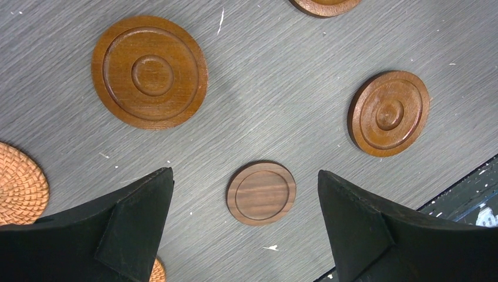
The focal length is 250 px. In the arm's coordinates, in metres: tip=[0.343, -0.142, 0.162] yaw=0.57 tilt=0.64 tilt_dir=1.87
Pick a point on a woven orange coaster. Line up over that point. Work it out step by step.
Woven orange coaster: pixel (17, 191)
Where the gripper would land: (221, 125)
Offset right in the picture ≈ -0.214 m
Offset up in the picture ≈ -0.060 m
Picture right, in the arm's axes = (cos(yaw), sin(yaw)) = (cos(0.57), sin(0.57)) = (0.842, 0.540)
Picture up, in the arm's axes = (-sin(yaw), cos(yaw)) = (-0.540, 0.842)
Move = offset right × picture right + offset up × picture up = -0.214 × (0.842, 0.540) + (-0.060) × (-0.540, 0.842) = (-0.148, -0.166) m
New position = tip + move = (0.343, -0.142) + (-0.148, -0.166) = (0.195, -0.308) m
Length of the move = √((-0.148)² + (-0.166)²) = 0.222 m
Lined up before the move (within 0.02 m)? 0.222 ≥ 0.02, so no
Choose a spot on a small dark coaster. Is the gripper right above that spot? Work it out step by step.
Small dark coaster: pixel (262, 193)
Where the gripper would land: (221, 125)
Offset right in the picture ≈ 0.048 m
Offset up in the picture ≈ -0.088 m
Picture right, in the arm's axes = (cos(yaw), sin(yaw)) = (cos(0.57), sin(0.57)) = (0.842, 0.540)
Picture up, in the arm's axes = (-sin(yaw), cos(yaw)) = (-0.540, 0.842)
Move = offset right × picture right + offset up × picture up = 0.048 × (0.842, 0.540) + (-0.088) × (-0.540, 0.842) = (0.088, -0.048) m
New position = tip + move = (0.343, -0.142) + (0.088, -0.048) = (0.431, -0.190) m
Length of the move = √(0.088² + (-0.048)²) = 0.100 m
Lined up (within 0.02 m)? 0.100 ≥ 0.02, so no
